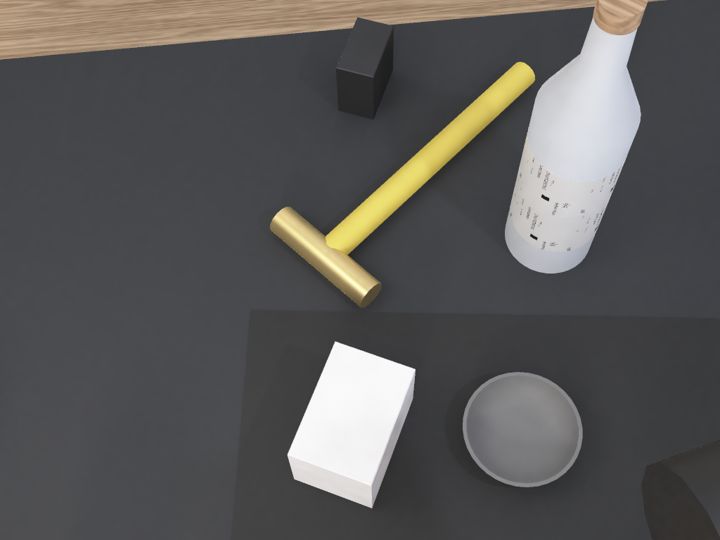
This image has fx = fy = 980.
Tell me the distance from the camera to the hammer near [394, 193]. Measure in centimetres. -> 86.6 cm
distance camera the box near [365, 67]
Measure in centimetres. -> 88.0 cm
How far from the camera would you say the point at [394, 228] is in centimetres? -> 87.9 cm
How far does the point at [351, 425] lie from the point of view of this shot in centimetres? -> 72.4 cm
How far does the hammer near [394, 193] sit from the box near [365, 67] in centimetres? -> 11.7 cm
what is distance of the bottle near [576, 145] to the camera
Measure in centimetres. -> 68.8 cm
